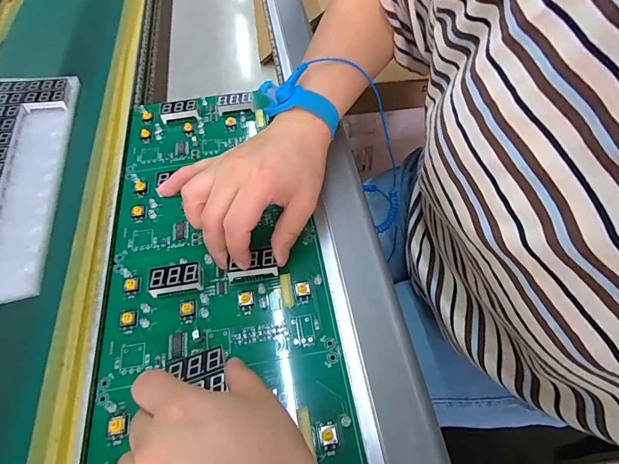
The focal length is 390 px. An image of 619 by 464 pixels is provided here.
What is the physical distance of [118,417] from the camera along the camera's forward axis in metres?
0.255

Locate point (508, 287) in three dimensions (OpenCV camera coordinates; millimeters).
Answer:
(119, 33, 235)

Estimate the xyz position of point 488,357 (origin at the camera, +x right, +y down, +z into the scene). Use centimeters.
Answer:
(13.4, 9.4, 29.3)

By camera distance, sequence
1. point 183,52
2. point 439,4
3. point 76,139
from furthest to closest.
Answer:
point 183,52
point 76,139
point 439,4

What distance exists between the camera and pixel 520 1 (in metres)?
0.217

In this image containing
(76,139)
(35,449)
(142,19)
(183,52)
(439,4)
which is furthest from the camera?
(183,52)

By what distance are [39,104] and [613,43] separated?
0.471 metres

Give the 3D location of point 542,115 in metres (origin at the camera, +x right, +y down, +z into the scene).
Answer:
(0.125, -0.062, 0.209)

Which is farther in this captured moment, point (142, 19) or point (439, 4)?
point (142, 19)

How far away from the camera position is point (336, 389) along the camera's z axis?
26.2 centimetres

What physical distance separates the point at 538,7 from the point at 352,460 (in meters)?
0.273

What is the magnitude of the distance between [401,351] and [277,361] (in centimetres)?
8.6

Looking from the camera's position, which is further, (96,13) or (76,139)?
(96,13)

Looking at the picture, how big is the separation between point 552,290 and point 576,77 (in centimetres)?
10.7

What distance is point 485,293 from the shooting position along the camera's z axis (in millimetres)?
270

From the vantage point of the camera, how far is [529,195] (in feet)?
0.704

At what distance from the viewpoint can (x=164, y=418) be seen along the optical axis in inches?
7.21

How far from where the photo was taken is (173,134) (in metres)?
0.407

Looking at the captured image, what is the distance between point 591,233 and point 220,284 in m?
0.241

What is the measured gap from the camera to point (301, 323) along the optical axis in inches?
11.39

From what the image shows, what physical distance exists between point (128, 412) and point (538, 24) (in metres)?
0.334

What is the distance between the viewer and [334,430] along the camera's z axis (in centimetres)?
24.8
